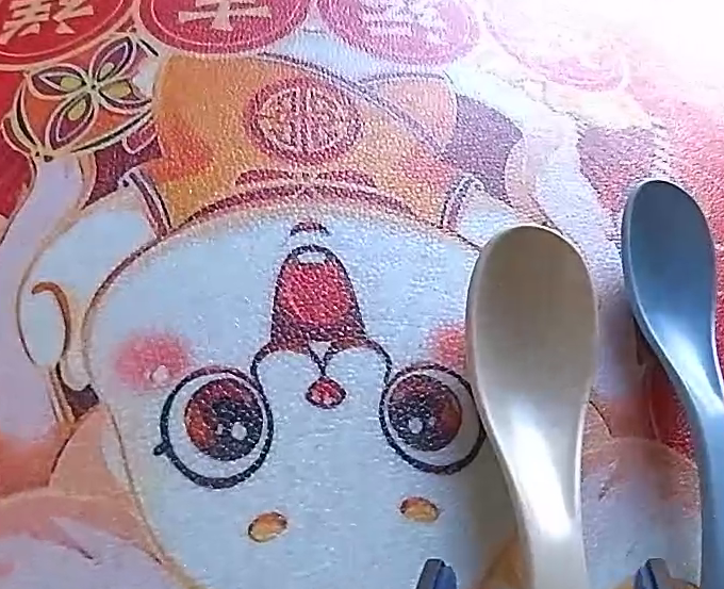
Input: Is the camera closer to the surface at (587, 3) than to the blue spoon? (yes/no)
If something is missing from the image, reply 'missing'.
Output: No
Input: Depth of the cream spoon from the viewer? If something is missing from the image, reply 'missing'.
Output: 14.5 cm
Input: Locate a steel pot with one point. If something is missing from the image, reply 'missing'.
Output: missing
